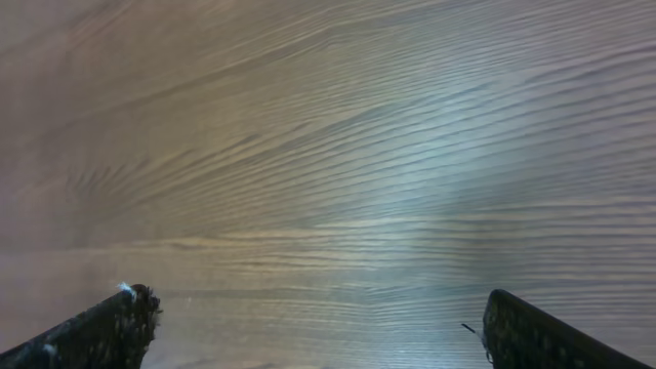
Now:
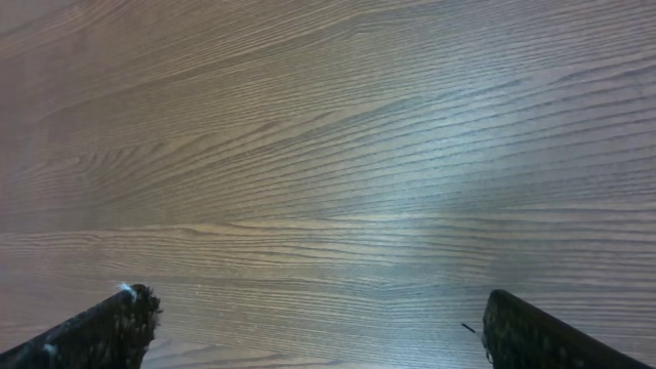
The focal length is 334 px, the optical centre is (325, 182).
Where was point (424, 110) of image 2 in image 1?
[399, 116]
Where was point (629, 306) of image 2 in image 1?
[604, 299]
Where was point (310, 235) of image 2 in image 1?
[294, 244]
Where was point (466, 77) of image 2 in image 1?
[437, 82]
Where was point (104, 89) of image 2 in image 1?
[89, 109]
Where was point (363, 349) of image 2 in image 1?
[351, 354]
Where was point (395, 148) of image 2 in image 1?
[372, 154]
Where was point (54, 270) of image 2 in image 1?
[47, 290]
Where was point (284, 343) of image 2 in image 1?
[274, 353]
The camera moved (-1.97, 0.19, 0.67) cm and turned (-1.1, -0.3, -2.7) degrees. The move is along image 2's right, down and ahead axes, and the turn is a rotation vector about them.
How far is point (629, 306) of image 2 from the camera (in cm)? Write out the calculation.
Same point in image 1: (604, 299)
Lens distortion: small
Without the rotation = (604, 299) rotated by (1.1, 0.3, 2.7) degrees = (599, 305)
Parallax in x = 599 − 629 = -30 px
Pixels from centre = 599 − 325 = 274 px
Depth = (focal length × move right − pixels from centre × move ahead) ÷ parallax = (334 × (-1.97) − 274 × 0.67) ÷ (-30) = (-657.98 − 183.58) ÷ (-30) = -841.56 ÷ (-30) = 28.1 cm
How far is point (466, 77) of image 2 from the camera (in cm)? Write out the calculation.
Same point in image 1: (437, 82)
Lens distortion: small
Without the rotation = (437, 82) rotated by (1.1, 0.3, 2.7) degrees = (444, 80)
Parallax in x = 444 − 466 = -22 px
Pixels from centre = 444 − 325 = 119 px
Depth = (focal length × move right − pixels from centre × move ahead) ÷ parallax = (334 × (-1.97) − 119 × 0.67) ÷ (-22) = (-657.98 − 79.73) ÷ (-22) = -737.71 ÷ (-22) = 33.5 cm
